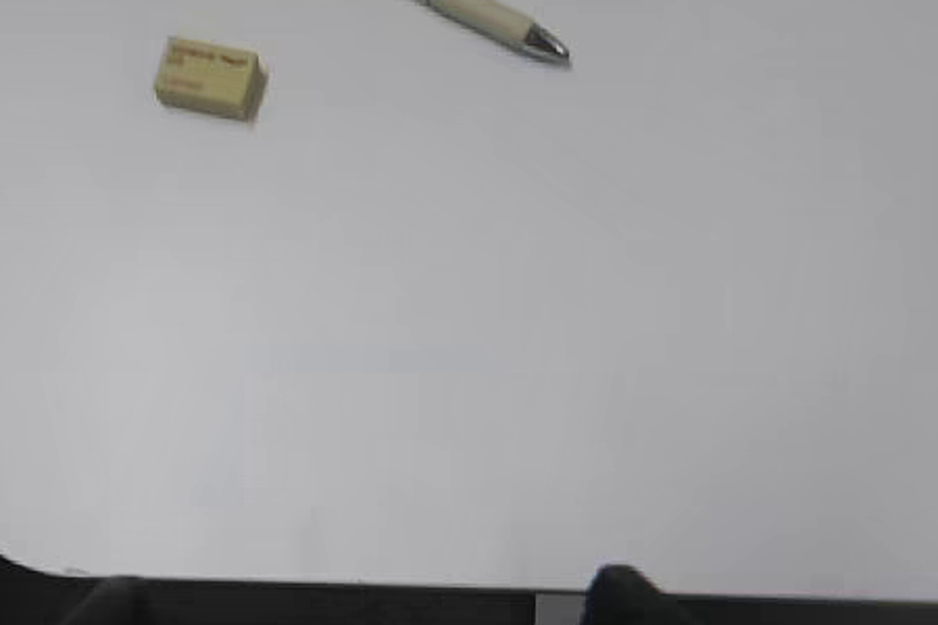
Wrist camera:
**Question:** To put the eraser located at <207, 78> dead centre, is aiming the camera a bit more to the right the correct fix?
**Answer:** No.

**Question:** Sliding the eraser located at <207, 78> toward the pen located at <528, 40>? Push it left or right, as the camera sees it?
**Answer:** Right.

